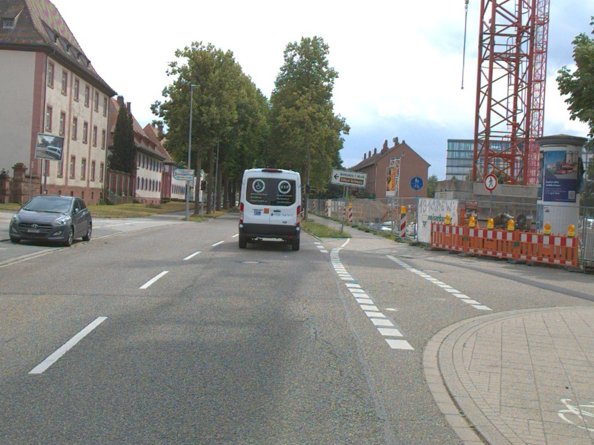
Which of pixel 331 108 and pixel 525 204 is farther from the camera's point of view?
pixel 331 108

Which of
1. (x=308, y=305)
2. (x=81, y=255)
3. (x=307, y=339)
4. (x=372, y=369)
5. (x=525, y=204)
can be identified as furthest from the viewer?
(x=525, y=204)

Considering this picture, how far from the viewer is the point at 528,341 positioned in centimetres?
853

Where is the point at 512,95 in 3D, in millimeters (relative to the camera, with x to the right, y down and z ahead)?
(10080, -5685, 33196)

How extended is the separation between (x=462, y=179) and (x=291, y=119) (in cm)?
3065

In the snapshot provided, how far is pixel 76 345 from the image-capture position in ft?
23.4

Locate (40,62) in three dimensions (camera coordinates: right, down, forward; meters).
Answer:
(-19.42, -11.54, 52.26)

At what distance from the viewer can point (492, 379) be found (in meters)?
6.37

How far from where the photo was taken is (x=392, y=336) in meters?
8.31

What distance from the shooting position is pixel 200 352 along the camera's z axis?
7071mm

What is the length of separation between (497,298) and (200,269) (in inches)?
246

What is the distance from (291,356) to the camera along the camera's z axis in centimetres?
690

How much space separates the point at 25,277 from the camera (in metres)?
13.2

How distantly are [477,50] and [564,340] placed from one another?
28.5 metres

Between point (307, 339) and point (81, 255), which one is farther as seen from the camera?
point (81, 255)

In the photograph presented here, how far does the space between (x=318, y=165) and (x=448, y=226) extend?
42214 mm

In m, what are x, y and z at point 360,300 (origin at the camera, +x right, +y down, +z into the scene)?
(1.00, 1.18, 11.23)

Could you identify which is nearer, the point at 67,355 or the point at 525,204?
the point at 67,355

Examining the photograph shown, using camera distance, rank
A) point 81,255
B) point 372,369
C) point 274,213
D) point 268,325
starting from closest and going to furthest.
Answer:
point 372,369 → point 268,325 → point 81,255 → point 274,213

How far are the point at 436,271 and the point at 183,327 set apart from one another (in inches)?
426

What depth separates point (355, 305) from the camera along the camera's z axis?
10.6 m

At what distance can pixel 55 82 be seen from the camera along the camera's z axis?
5553cm

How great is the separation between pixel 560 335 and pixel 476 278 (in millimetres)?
7613
